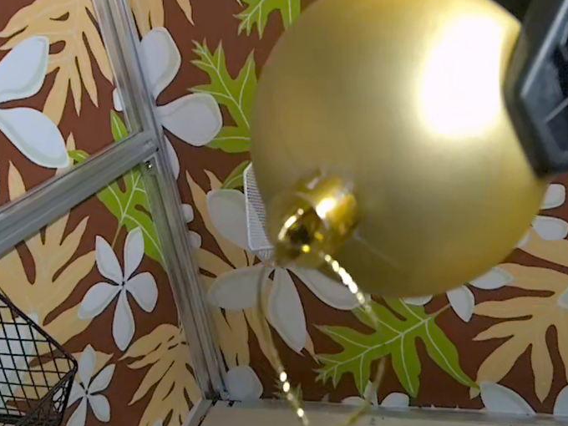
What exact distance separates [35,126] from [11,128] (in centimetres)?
3.2

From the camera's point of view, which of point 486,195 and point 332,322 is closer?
point 486,195

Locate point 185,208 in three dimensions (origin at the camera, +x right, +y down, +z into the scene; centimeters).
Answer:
(-14.1, -1.1, 84.6)

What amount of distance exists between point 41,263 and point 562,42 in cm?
63.8

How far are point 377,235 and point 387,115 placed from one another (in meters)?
0.017

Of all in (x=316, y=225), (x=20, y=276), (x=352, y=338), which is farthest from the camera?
(x=352, y=338)

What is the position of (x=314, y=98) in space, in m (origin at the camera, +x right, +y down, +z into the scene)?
(0.005, -0.017, 0.087)

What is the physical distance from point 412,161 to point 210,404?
890mm

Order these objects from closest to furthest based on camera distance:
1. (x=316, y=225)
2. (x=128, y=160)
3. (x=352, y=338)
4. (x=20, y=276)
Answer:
(x=316, y=225) < (x=20, y=276) < (x=128, y=160) < (x=352, y=338)

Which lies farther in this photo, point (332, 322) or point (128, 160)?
point (332, 322)

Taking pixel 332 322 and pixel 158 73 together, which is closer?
pixel 158 73

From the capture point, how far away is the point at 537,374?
0.746 m

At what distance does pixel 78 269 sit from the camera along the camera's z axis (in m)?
0.696

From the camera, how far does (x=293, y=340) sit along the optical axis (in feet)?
2.873

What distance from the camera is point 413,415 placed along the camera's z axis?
2.589ft

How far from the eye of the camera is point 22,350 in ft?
2.019

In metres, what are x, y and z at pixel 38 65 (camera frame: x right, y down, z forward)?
(-0.272, -0.157, 0.638)

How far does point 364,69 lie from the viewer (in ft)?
0.278

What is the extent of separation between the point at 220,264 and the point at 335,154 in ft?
2.600

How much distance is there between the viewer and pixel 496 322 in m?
0.734

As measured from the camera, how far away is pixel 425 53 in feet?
0.276

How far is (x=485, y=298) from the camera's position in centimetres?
72.4

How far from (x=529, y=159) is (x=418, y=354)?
2.487 ft
